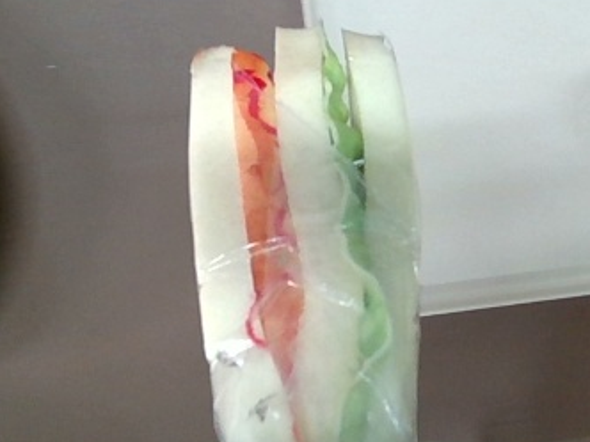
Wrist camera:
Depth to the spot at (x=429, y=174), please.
46.2 cm.
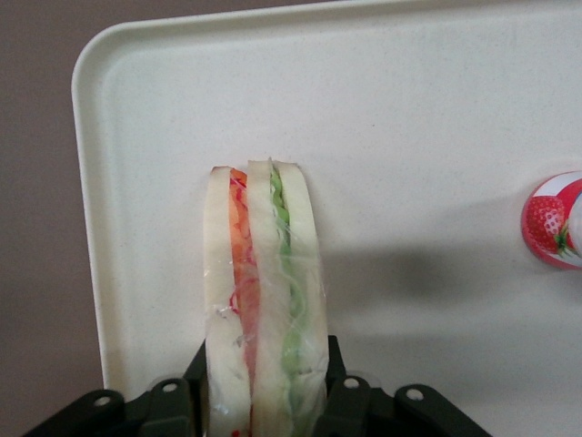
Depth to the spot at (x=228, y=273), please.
12.8 cm.
